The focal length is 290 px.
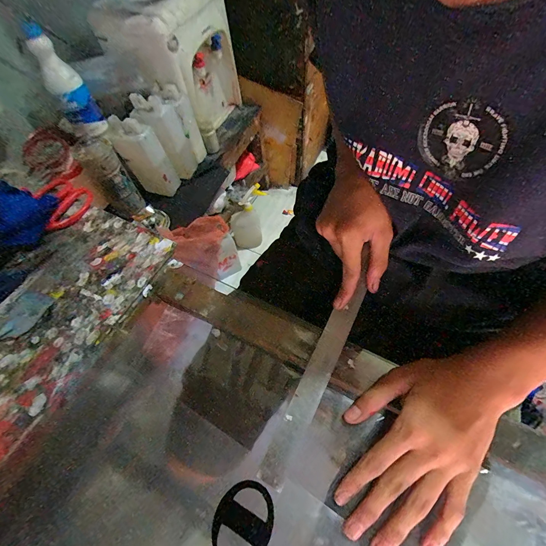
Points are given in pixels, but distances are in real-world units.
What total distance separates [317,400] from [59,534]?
285 millimetres

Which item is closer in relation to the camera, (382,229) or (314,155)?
(382,229)

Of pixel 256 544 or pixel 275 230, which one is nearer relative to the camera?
pixel 256 544

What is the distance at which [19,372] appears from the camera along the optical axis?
0.325 m

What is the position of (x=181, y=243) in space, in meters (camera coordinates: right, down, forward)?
(-0.234, -0.075, 0.733)

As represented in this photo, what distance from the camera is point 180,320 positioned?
0.341 metres

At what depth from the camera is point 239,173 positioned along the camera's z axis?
108.2 cm

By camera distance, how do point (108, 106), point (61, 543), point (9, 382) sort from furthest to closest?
point (108, 106), point (9, 382), point (61, 543)

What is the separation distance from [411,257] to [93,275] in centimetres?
39.7

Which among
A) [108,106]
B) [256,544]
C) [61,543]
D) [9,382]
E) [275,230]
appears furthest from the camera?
[275,230]

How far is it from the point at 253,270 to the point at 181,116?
0.552 metres

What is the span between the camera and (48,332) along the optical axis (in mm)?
345

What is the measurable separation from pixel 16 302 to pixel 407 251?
48.4 cm

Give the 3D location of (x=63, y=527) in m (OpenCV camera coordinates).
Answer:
(-0.208, 0.253, 0.285)

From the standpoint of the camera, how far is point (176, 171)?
78.4 centimetres

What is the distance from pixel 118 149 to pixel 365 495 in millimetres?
796

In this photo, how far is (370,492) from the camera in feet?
0.814

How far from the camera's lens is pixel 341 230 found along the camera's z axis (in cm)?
28.9

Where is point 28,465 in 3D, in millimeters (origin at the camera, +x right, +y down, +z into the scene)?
(-246, 194, 289)

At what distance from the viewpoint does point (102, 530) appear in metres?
0.293

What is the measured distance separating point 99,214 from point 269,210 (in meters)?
0.825

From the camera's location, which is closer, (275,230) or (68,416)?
(68,416)

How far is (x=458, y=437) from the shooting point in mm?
237
